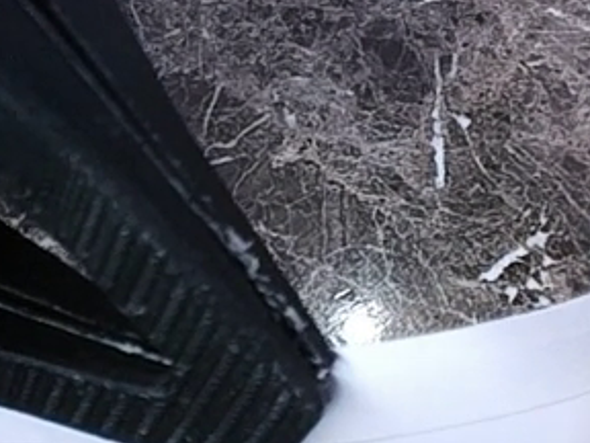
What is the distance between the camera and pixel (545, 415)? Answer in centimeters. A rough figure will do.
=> 8 centimetres
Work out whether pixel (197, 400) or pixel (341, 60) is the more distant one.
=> pixel (341, 60)
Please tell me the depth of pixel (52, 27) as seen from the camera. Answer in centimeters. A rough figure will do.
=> 7 centimetres
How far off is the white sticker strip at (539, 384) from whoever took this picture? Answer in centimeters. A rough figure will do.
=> 7 centimetres
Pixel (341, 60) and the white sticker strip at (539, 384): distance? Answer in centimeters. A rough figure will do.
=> 36 centimetres
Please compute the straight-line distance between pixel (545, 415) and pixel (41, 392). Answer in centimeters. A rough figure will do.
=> 6 centimetres
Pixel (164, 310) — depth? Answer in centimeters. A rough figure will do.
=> 7 centimetres
